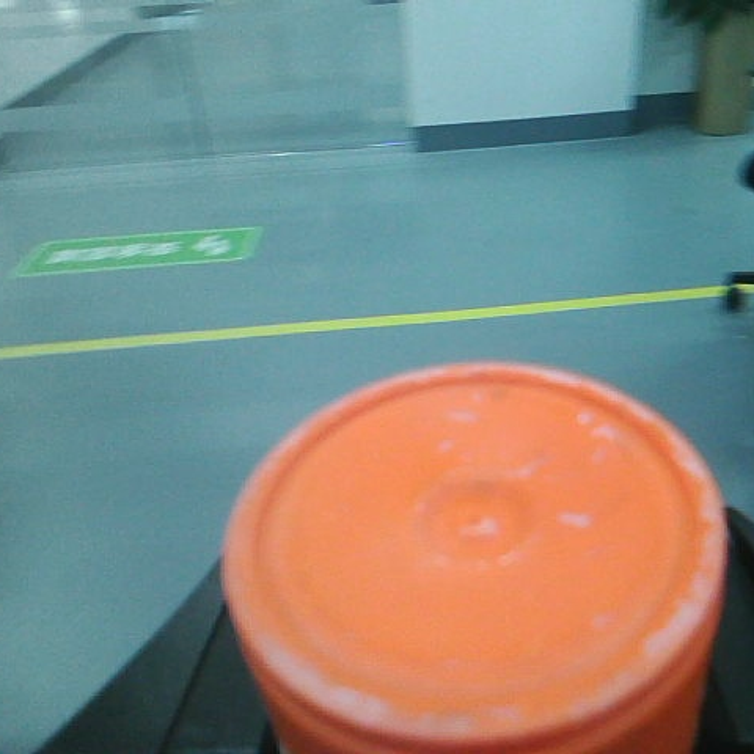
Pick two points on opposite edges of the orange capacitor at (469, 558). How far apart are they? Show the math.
Actual span ~ 4.8 cm
Edge pixels: (223, 558), (726, 558)
Span in pixels = 726 - 223 = 503 px
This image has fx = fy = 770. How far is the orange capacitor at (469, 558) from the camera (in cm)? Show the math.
Depth = focal length * actual span / span in pixels = 770 * 4.8 / 503 = 7.3 cm
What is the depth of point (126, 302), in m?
2.329
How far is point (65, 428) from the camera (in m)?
1.804
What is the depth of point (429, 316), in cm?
217.7
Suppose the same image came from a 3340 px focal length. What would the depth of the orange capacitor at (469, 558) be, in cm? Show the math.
Depth = focal length * actual span / span in pixels = 3340 * 4.8 / 503 = 31.9 cm
